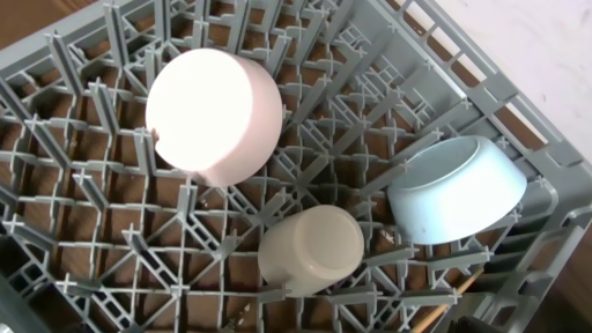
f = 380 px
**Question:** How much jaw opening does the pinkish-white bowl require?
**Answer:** 0.111 m

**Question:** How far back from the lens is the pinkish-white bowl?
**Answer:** 0.289 m

